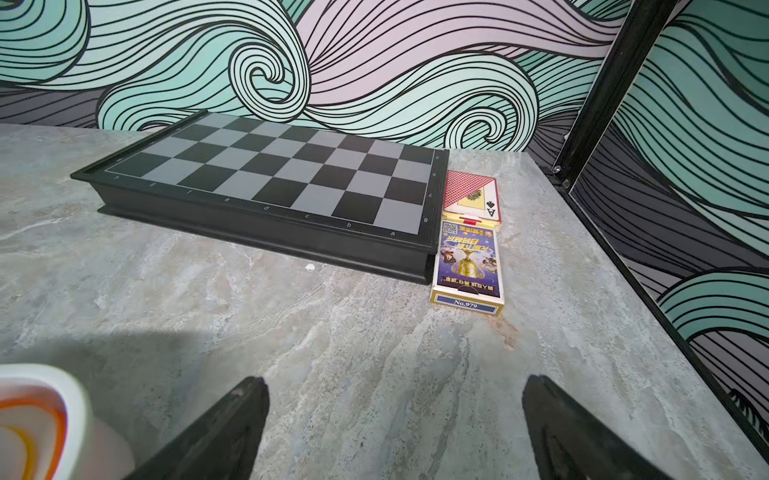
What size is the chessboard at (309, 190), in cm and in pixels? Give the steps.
Physical size ≈ 35.1 cm
Edges: (119, 151), (440, 218)
Size in pixels = √((440 - 119)² + (218 - 151)²) = 328 px
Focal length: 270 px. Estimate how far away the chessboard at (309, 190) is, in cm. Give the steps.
Distance from the camera = focal length · physical size / size in pixels = 270 · 35.1 / 328 = 28.9 cm
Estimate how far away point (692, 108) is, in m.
0.30
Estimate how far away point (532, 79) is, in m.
0.40
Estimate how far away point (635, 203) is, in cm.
35.2
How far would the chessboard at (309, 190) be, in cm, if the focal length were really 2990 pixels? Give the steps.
Distance from the camera = focal length · physical size / size in pixels = 2990 · 35.1 / 328 = 320.0 cm
